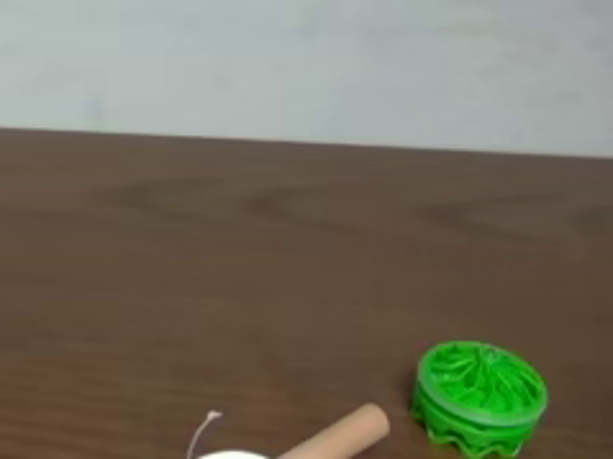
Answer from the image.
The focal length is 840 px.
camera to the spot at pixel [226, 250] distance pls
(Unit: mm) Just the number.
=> 479
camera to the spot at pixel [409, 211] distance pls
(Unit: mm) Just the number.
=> 551
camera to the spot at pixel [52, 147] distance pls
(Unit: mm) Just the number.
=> 571
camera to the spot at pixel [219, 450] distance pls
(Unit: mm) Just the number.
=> 337
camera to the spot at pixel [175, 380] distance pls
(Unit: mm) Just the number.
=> 371
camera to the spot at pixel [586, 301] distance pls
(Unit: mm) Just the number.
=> 481
